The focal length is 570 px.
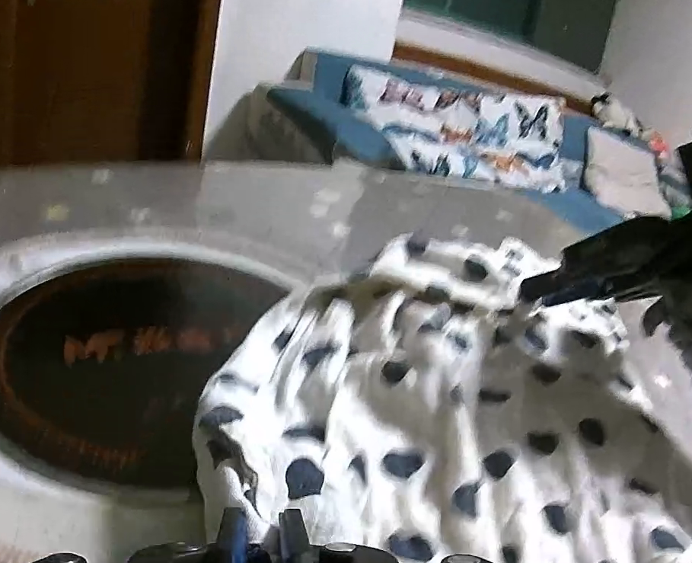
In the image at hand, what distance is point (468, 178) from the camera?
2176mm

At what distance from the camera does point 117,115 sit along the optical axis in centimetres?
219.1

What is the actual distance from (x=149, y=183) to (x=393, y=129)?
1.712m

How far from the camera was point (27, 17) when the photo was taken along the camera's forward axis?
182.1cm

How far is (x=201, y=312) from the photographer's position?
35.6cm

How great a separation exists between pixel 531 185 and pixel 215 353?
232.3 centimetres

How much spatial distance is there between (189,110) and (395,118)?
79.4 cm

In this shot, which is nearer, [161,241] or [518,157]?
[161,241]

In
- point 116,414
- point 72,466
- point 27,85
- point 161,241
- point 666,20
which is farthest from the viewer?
point 666,20

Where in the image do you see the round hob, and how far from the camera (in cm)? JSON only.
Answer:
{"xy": [106, 368], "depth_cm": 28.7}

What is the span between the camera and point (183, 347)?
0.318 metres

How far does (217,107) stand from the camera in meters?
2.178

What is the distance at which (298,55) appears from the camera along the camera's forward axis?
7.236 ft

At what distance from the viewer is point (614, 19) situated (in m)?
3.361

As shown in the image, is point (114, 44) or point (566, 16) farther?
point (566, 16)

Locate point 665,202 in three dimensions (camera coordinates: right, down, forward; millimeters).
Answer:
(1846, -530, 2891)

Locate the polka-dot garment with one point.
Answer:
[449,414]

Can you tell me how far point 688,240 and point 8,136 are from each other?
7.279 ft

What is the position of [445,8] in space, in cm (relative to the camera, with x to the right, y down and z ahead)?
(61.5, -159.6, 300.3)
